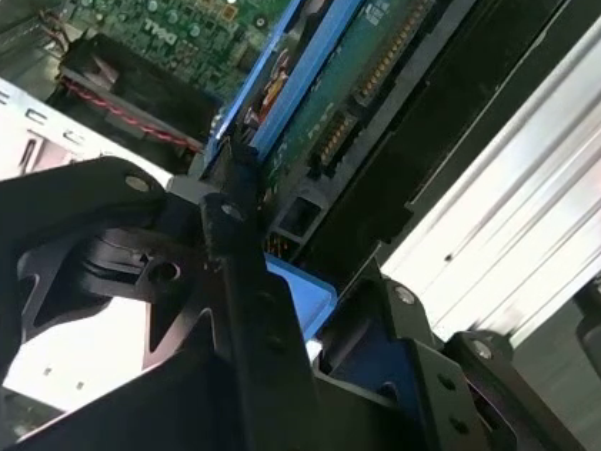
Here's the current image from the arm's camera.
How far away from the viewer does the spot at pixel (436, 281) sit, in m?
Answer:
0.583 metres
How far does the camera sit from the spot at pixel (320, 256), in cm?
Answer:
13.1 centimetres
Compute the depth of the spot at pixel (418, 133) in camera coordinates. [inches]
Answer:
4.7 inches
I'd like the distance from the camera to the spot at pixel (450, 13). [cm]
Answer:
11.1 centimetres
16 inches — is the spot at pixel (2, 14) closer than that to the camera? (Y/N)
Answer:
Y
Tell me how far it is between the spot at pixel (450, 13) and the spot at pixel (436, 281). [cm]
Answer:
49.4 centimetres
